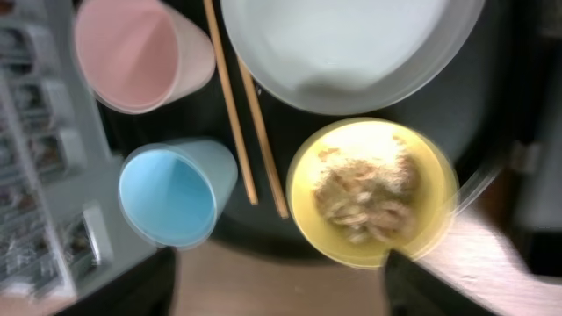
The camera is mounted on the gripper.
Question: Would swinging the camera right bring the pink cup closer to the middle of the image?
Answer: no

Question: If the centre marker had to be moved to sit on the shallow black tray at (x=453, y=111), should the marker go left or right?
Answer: right

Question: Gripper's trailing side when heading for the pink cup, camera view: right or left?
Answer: right

